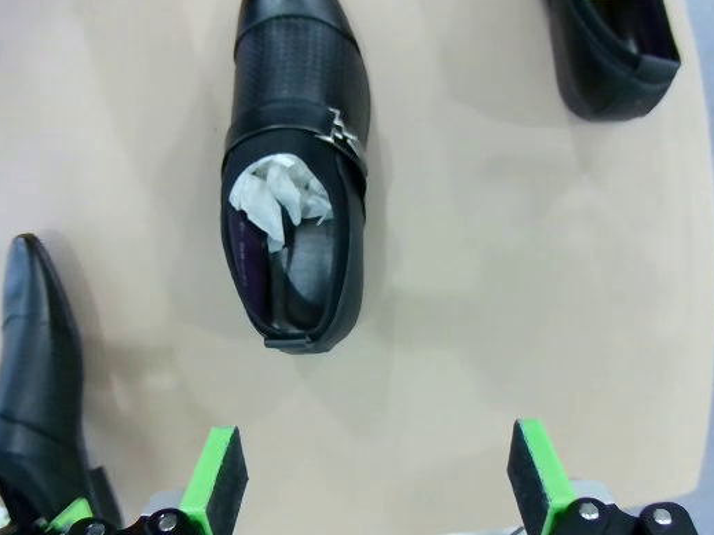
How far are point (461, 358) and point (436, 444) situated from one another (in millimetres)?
71

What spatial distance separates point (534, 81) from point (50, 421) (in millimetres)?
434

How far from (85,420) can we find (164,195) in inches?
8.44

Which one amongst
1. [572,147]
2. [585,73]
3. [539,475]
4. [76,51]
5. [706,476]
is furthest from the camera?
[706,476]

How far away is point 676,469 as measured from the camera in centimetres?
34.0

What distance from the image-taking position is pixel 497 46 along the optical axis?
1.059ft

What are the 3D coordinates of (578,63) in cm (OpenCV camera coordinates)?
(13.5, -12.7, 26.9)

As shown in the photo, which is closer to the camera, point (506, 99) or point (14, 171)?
point (506, 99)

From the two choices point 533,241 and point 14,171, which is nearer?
point 533,241

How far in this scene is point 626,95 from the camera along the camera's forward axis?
25.1 cm

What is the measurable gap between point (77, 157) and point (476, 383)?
1.192ft

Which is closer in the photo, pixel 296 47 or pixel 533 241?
pixel 296 47

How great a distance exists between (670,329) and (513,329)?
0.428 ft

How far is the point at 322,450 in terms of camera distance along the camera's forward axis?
1.201ft

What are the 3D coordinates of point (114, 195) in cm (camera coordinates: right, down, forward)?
(-19.1, -5.8, 36.1)

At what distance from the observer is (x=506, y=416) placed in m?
0.350

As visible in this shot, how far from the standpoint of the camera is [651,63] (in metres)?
0.220

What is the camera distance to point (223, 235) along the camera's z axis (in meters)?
0.271

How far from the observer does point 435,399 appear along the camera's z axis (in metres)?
0.353

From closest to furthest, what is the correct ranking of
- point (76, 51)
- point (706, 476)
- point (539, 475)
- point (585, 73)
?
point (539, 475) → point (585, 73) → point (76, 51) → point (706, 476)

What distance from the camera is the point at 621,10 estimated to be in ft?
0.895

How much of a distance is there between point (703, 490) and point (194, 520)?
1.726 meters

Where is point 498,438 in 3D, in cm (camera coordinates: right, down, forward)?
(10.7, 12.9, 35.2)
